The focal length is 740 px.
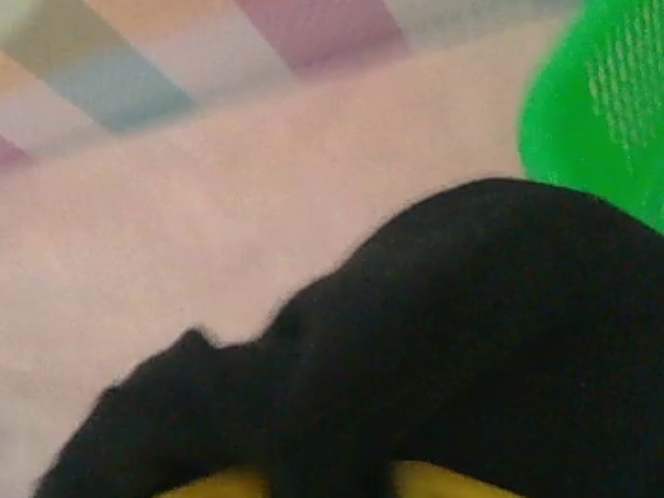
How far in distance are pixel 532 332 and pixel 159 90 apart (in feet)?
1.607

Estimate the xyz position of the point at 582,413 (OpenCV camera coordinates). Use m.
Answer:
(0.041, 0.027, 0.122)

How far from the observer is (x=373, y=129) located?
0.479 metres

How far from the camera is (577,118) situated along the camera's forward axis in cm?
32.6

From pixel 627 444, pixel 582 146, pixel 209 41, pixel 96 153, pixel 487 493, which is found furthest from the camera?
pixel 96 153

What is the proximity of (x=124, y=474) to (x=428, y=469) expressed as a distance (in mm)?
38

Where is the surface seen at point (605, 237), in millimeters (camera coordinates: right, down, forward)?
(46, -2, 124)

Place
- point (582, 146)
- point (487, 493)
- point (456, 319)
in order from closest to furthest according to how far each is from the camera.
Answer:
point (487, 493) < point (456, 319) < point (582, 146)

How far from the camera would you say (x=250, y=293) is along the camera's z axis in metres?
0.474

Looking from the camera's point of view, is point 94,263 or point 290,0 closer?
point 290,0

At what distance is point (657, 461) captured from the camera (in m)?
0.128

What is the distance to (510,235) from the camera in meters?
0.113

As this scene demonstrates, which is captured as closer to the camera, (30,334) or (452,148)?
(452,148)

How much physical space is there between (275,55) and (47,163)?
0.780 feet

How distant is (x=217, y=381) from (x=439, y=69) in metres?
0.410

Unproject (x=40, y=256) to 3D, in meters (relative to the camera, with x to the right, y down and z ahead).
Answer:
(-0.234, 0.006, 0.582)

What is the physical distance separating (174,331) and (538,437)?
399mm

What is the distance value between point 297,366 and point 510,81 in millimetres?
388

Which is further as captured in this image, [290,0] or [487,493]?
[290,0]

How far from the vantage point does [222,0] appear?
47.1 cm

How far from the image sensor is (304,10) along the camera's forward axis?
47.8cm

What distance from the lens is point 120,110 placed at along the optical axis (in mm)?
579

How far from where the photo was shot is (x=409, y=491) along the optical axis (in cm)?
8.0
